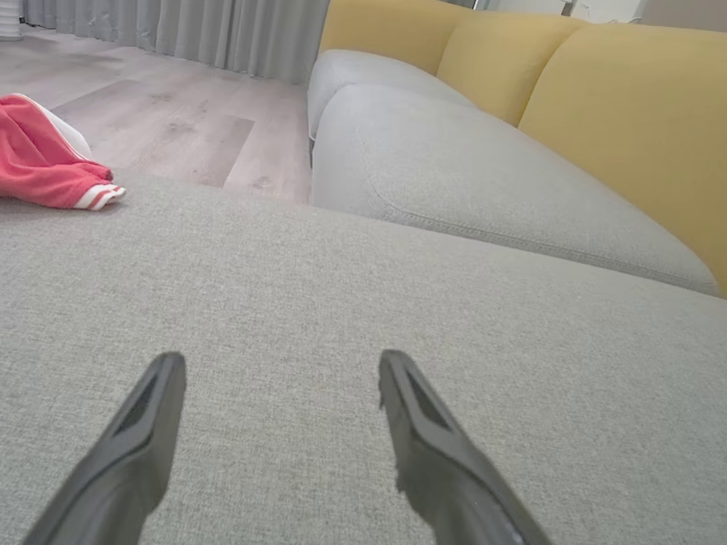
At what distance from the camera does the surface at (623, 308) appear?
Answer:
About 42 centimetres
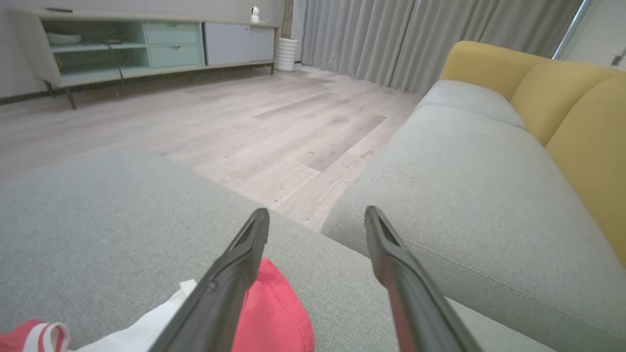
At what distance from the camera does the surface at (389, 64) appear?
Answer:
About 314 centimetres
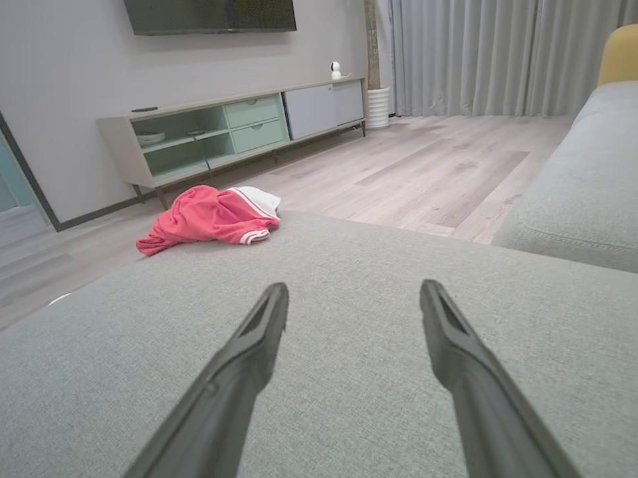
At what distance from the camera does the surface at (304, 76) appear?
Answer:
About 286 centimetres
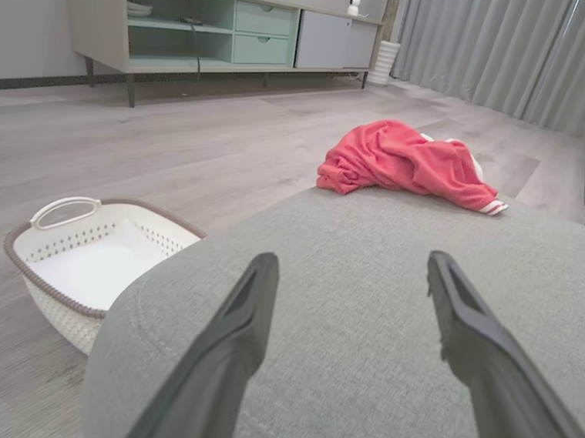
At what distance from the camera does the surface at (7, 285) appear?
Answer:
About 76 centimetres
